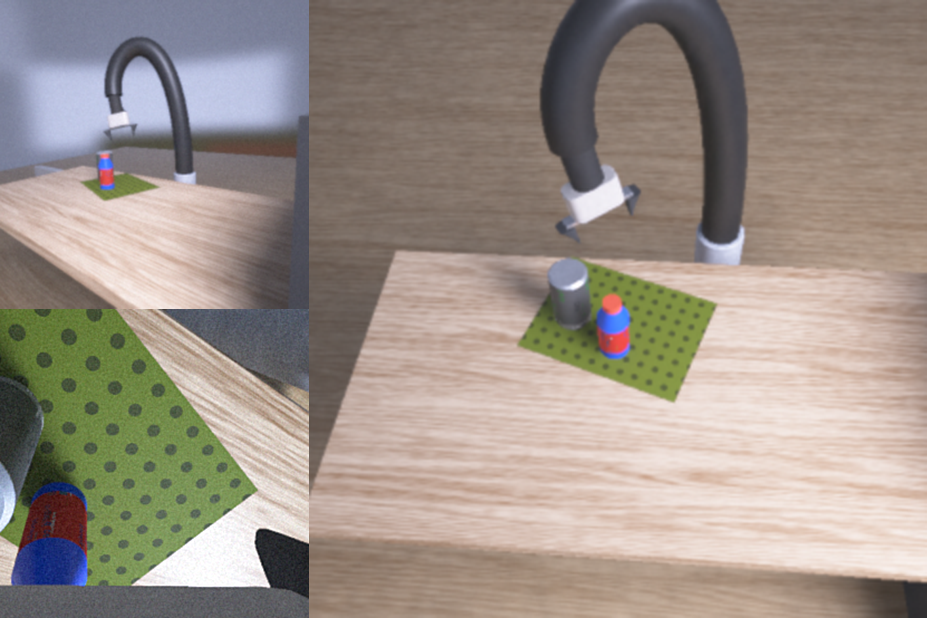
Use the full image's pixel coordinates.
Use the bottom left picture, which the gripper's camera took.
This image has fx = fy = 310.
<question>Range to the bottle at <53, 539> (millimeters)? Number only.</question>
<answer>219</answer>
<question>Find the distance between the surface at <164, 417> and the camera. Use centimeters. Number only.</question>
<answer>28</answer>
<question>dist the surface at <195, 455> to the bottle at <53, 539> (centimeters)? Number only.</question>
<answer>15</answer>
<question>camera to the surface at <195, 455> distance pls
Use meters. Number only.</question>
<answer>0.30</answer>
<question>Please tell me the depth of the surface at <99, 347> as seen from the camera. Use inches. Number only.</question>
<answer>9</answer>
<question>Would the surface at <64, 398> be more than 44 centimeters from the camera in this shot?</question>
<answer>no</answer>
